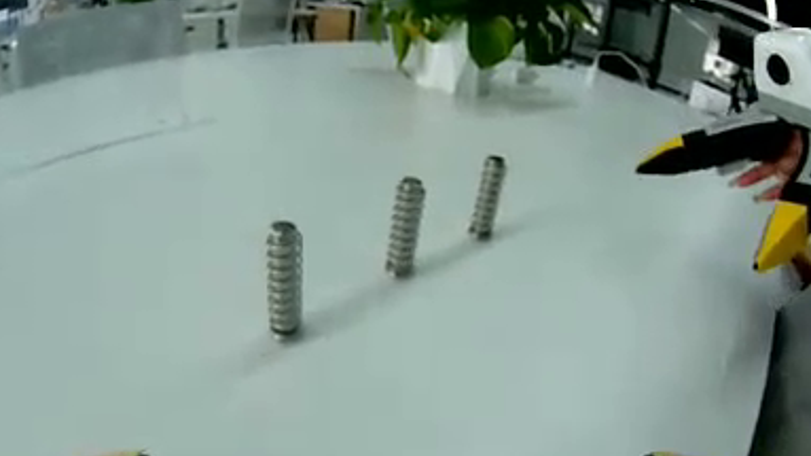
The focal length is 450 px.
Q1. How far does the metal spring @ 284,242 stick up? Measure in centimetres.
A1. 5.8 cm

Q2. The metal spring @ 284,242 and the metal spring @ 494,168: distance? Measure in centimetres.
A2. 15.9 cm

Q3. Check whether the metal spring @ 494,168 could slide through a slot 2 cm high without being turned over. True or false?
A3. false

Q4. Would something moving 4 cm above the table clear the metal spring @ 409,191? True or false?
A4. false

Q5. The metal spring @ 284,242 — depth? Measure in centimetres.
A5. 17.9 cm

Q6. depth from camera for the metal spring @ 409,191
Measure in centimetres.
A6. 23.0 cm

